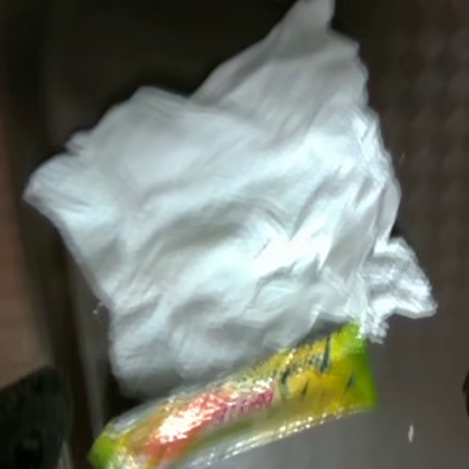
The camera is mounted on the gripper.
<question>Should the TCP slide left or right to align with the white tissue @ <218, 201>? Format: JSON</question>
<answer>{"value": "left"}</answer>
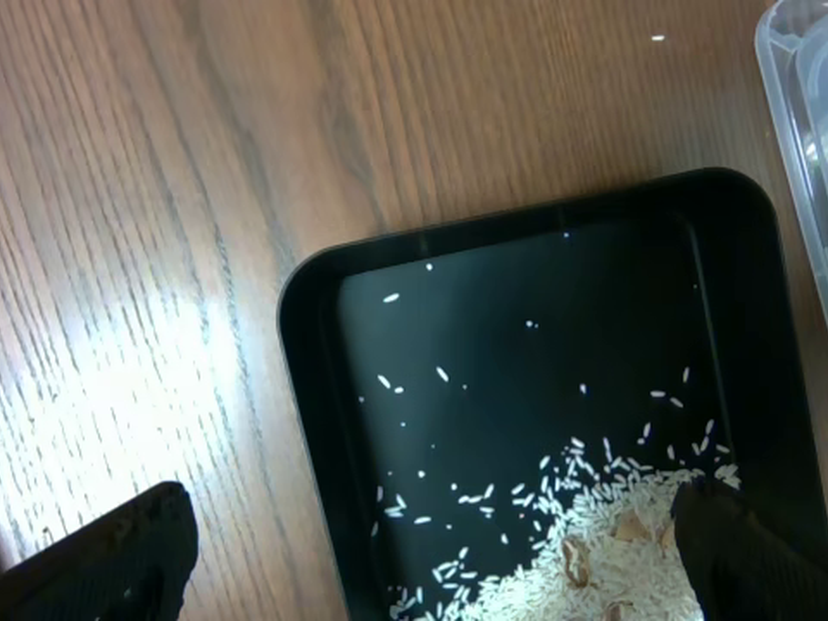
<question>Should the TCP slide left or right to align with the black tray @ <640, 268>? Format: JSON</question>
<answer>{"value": "right"}</answer>
